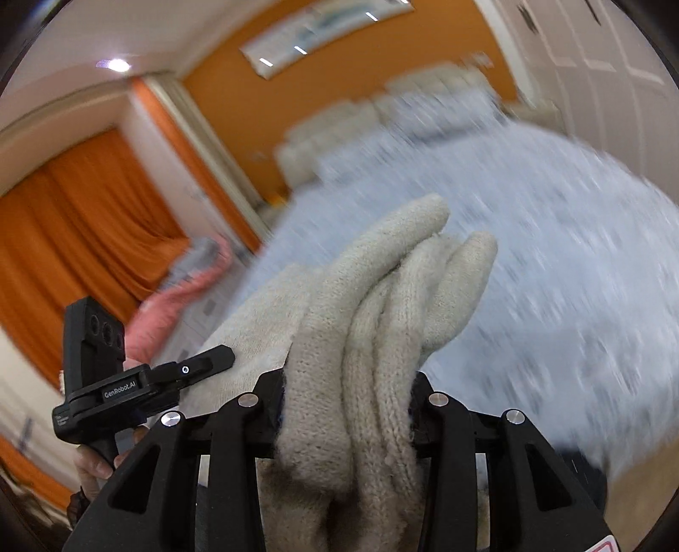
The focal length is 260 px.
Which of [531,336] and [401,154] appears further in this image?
[401,154]

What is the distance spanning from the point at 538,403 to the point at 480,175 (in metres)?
0.85

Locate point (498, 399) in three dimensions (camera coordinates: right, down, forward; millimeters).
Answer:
(249, 183, 334)

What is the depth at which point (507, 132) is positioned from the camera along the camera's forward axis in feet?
3.34

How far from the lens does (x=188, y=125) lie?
5.528ft

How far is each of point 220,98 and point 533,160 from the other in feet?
8.17

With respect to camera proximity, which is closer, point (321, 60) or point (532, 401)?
point (532, 401)

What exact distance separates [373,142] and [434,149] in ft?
1.40

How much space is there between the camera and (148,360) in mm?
1237

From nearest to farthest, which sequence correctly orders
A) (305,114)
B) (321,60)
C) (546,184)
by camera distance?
(546,184)
(321,60)
(305,114)

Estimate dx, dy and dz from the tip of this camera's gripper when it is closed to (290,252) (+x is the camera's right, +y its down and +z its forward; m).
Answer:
(-0.230, -0.184, 1.043)

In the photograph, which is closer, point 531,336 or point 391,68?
point 531,336

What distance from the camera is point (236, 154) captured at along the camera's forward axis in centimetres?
222.0

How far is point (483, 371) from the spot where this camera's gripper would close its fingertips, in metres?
0.37

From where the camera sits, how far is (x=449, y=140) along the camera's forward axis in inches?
50.77

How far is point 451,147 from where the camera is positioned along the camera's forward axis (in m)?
1.19

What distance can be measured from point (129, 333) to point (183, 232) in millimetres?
1307

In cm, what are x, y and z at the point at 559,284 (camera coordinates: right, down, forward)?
(44.1, 0.0, 39.6)

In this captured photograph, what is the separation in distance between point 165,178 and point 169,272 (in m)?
0.90

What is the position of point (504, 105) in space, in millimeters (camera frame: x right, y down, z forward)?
(1283, -1405, 1400)

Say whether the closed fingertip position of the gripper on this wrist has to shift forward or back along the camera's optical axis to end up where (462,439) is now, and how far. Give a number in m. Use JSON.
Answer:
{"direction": "back", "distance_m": 0.067}

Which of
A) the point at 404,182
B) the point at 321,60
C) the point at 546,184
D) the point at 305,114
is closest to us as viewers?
the point at 546,184

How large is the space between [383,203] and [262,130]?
168.6 cm

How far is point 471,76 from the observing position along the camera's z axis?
4.148 feet

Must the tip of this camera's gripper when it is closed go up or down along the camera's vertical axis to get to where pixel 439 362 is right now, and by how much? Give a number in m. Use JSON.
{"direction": "down", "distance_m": 0.101}

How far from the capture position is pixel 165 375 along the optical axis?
184mm

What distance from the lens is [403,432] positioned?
76 millimetres
